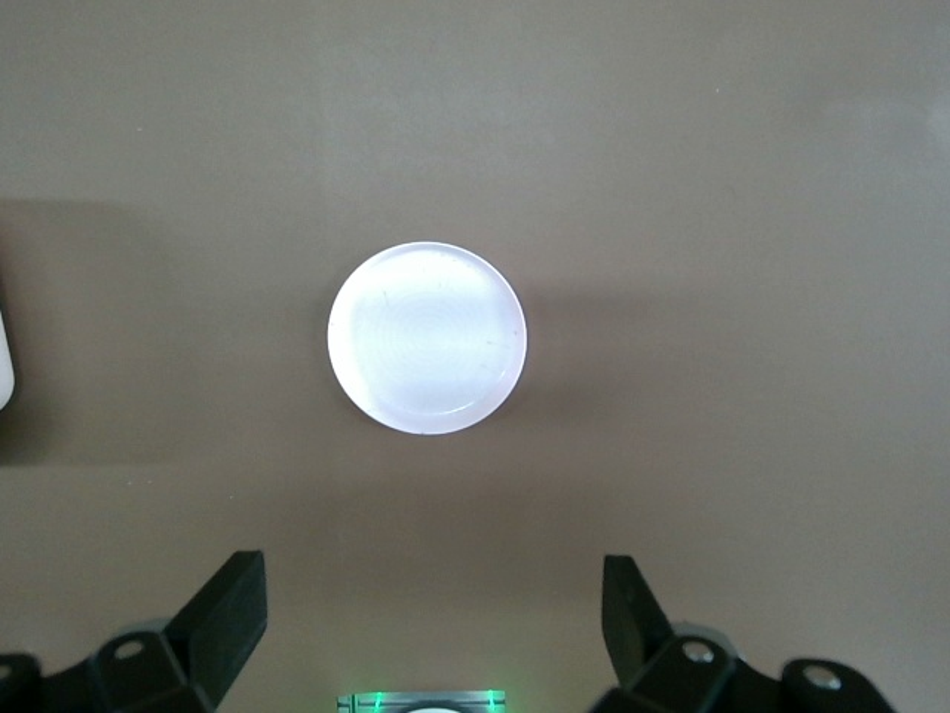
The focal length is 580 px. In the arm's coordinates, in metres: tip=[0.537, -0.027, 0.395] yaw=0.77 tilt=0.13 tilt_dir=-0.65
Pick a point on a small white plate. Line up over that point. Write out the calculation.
Small white plate: pixel (426, 334)
Spot straight below the gripper: (454, 322)
Gap right in the image ≈ -0.027 m
Gap up in the image ≈ -0.012 m
Image right, in the arm's axes = (cos(yaw), sin(yaw)) = (cos(0.77), sin(0.77)) = (0.718, 0.696)
Image up, in the arm's axes = (-sin(yaw), cos(yaw)) = (-0.696, 0.718)
Move = gap right * image right + gap up * image up = -0.027 * (0.718, 0.696) + (-0.012) * (-0.696, 0.718) = (-0.011, -0.027) m
Goal = tip + move = (0.537, -0.027) + (-0.011, -0.027) = (0.526, -0.054) m
Length of the move = sqrt((-0.011)^2 + (-0.027)^2) = 0.029 m
Lined up already (within 0.02 m)? 0.029 >= 0.02, so no
